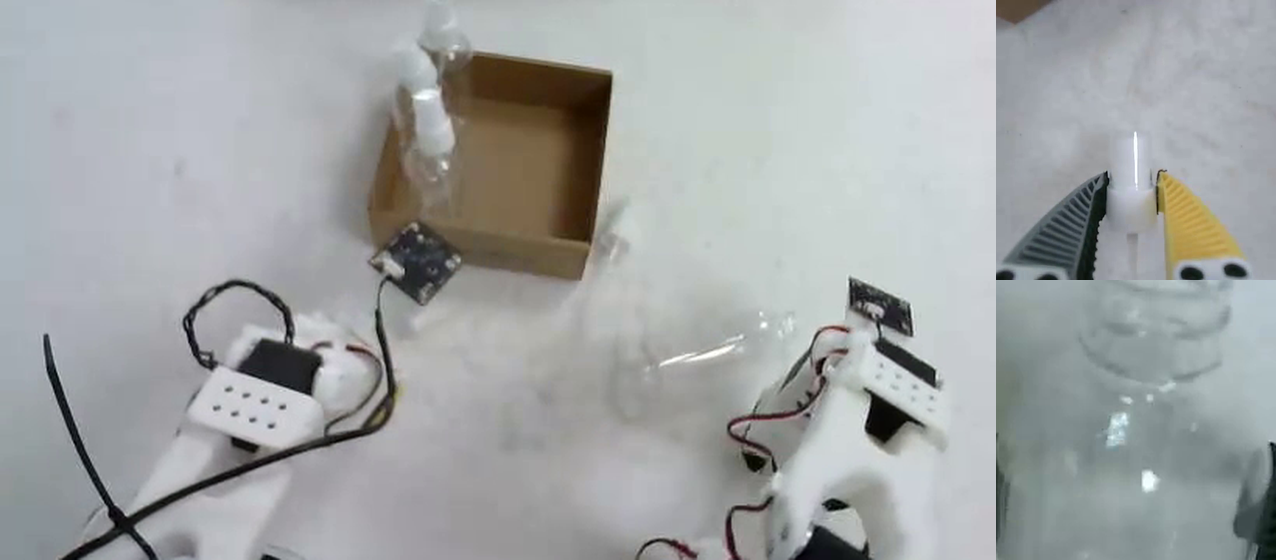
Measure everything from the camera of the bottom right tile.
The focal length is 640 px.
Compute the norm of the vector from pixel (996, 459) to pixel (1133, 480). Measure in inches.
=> My estimate is 1 in.
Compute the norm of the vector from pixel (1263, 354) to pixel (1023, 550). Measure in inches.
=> My estimate is 2 in.
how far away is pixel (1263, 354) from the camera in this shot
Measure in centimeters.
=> Around 11 cm.
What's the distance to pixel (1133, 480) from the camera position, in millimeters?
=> 119 mm, roughly.
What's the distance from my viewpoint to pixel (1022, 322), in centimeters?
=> Roughly 11 cm from the viewpoint.
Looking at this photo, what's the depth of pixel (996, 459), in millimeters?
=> That's 120 mm.
